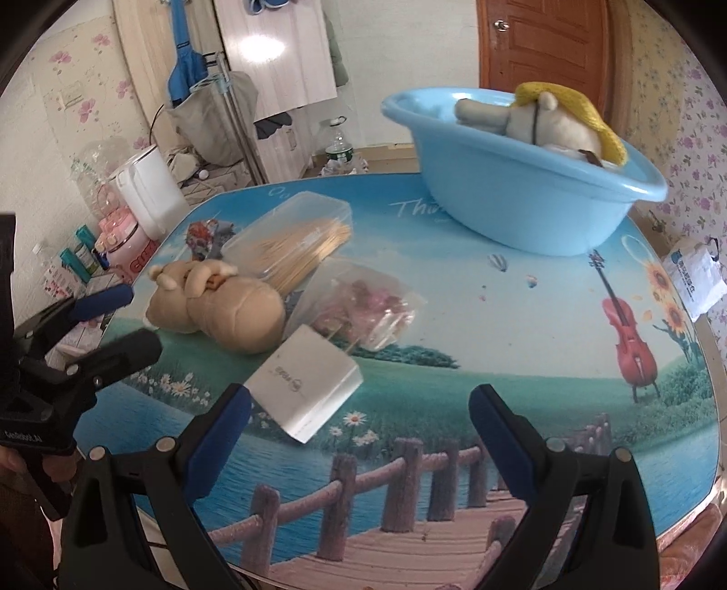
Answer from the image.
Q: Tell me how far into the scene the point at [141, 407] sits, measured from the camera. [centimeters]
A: about 14.0 centimeters
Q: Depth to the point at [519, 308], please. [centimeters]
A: about 15.6 centimeters
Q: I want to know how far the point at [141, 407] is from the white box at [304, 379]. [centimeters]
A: about 13.6 centimeters
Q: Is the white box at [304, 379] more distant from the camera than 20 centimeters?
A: no
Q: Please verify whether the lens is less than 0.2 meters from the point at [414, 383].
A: yes
